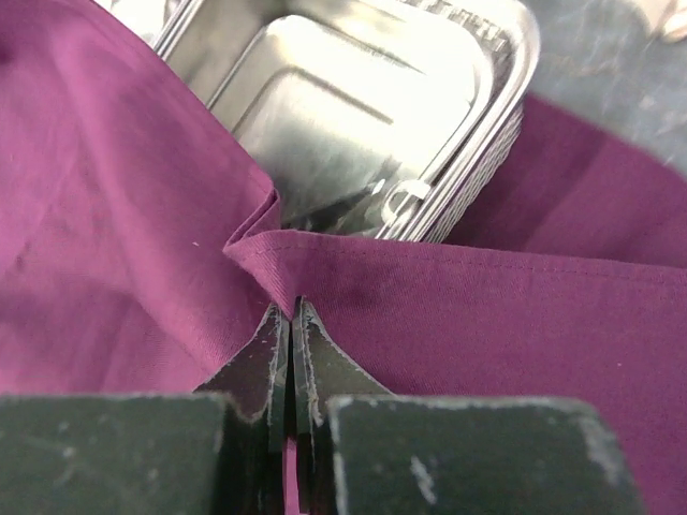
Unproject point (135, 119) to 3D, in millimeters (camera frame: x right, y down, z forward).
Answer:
(-87, -58, 187)

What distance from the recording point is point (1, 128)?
0.250 meters

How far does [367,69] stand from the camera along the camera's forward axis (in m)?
0.246

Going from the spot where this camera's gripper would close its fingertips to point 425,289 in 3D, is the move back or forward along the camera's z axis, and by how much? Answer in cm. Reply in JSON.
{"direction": "forward", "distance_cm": 2.8}

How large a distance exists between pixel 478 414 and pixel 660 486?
0.193 meters

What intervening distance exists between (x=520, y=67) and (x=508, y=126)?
0.87 inches

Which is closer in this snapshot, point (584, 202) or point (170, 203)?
point (170, 203)

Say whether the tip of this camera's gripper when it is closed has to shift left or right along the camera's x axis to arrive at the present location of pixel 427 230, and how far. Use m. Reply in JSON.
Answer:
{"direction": "right", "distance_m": 0.050}

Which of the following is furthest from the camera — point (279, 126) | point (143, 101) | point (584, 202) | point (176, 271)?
point (279, 126)

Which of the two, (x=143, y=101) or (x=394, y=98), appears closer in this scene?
(x=143, y=101)

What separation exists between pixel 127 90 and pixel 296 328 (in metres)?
0.142

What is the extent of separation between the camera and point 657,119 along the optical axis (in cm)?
20.8

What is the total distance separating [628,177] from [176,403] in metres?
0.223

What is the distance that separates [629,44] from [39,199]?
0.978 ft

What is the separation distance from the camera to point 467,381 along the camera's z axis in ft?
0.601

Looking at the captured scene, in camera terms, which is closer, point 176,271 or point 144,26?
point 176,271

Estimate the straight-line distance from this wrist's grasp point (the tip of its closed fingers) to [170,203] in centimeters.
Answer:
7.1

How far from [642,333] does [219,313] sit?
0.160 meters

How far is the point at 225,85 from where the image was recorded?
0.907 ft

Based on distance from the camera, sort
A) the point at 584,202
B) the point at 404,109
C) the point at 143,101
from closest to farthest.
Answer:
the point at 143,101, the point at 584,202, the point at 404,109

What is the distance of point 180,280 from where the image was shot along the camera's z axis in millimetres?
168

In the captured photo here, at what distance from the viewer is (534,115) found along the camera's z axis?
8.73 inches

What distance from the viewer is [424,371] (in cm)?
17.9

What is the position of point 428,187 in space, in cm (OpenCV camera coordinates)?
(3.3, -2.8, 18.6)

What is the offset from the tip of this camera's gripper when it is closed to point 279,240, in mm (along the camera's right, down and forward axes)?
(-5, -23, 4)

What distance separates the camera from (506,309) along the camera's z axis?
185mm

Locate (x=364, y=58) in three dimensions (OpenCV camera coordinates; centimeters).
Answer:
(1.1, -10.5, 24.7)
